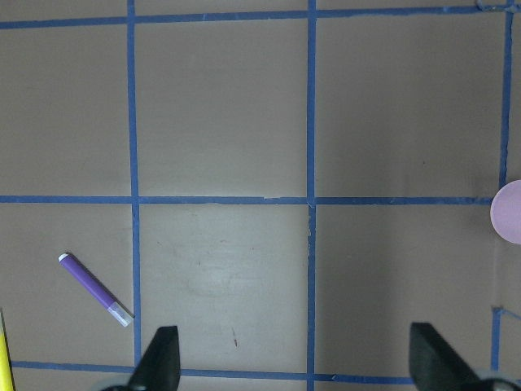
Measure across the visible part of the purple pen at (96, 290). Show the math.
Physical size ≈ 13.4 cm
Opposite edges: (61, 255), (129, 323)
Size in pixels = sqrt((129 - 61)^2 + (323 - 255)^2) = 96 px
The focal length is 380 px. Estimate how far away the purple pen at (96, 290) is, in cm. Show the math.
Distance from the camera = focal length * physical size / size in pixels = 380 * 13.4 / 96 = 53.0 cm
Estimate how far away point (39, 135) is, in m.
0.523
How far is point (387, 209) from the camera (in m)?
0.493
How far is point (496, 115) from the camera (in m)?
0.475
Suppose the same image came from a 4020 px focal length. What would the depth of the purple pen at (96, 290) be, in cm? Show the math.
Distance from the camera = focal length * physical size / size in pixels = 4020 * 13.4 / 96 = 561.1 cm
